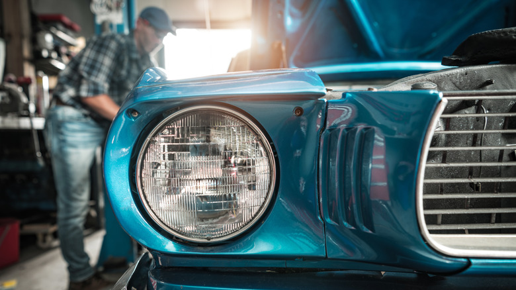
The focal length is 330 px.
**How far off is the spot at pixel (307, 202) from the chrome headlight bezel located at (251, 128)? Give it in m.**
0.114 m

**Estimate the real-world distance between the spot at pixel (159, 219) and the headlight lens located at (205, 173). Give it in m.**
0.083 m

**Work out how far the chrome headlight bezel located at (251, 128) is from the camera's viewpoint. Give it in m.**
0.412 m

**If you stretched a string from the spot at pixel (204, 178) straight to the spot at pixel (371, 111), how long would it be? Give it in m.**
0.216 m

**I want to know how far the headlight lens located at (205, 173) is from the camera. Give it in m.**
0.417 m

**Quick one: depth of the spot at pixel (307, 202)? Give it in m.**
0.405 m

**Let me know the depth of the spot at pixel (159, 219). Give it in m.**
0.421 m

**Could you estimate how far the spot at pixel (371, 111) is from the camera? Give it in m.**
0.378 m

